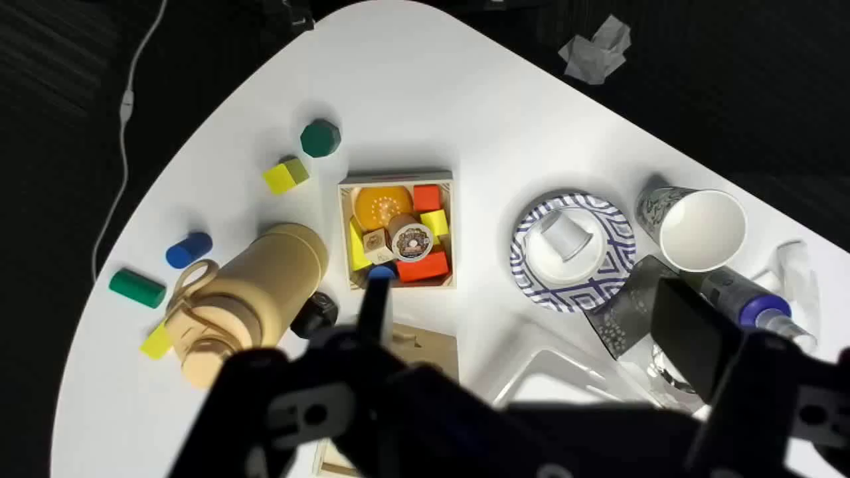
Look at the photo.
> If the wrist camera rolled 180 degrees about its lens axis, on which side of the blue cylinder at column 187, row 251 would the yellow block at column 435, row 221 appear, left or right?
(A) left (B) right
A
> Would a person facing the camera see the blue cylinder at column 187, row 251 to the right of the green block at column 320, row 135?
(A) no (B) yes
B
